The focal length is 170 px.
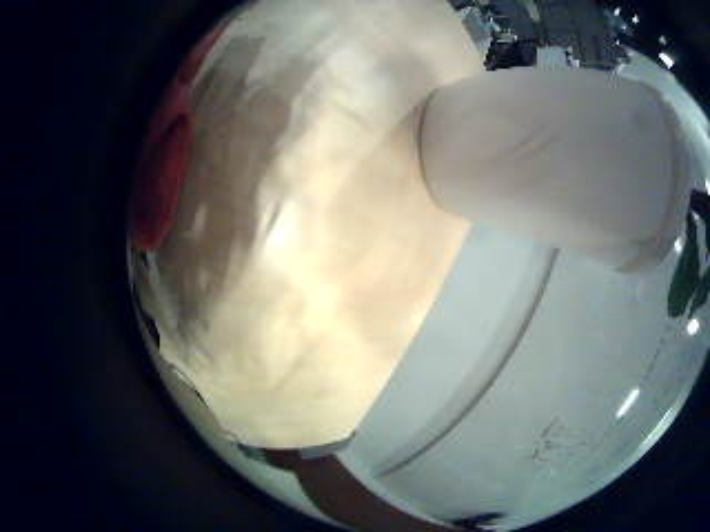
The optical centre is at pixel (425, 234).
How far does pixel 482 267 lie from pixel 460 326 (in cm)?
27.1

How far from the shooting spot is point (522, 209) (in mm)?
107

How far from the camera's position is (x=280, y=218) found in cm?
8.3

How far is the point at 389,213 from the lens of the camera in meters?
0.144

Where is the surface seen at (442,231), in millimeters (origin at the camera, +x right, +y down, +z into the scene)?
(22, -3, 212)

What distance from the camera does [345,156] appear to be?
0.102 meters

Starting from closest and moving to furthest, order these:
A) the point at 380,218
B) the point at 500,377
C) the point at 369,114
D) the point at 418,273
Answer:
the point at 369,114, the point at 380,218, the point at 418,273, the point at 500,377

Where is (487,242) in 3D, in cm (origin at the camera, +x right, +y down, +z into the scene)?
(27.0, 3.8, 70.6)

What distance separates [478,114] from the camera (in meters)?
0.096

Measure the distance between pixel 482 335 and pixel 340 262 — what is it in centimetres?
66.3

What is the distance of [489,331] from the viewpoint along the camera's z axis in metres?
0.571

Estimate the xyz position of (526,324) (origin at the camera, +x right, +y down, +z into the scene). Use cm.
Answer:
(37.8, 33.9, 51.2)

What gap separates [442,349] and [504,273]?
0.420 meters

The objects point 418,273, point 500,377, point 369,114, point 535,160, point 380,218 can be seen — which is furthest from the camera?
point 500,377

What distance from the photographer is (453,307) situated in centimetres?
68.1

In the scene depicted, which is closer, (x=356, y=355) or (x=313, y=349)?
(x=313, y=349)

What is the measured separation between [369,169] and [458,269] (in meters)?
0.675

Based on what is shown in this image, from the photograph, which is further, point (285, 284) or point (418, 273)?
point (418, 273)

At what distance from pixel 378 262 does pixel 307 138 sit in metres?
0.115

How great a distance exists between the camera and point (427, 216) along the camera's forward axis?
0.181 meters

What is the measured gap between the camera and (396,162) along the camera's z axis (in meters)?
0.133

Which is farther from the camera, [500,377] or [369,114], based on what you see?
[500,377]

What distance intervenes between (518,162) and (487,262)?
642mm
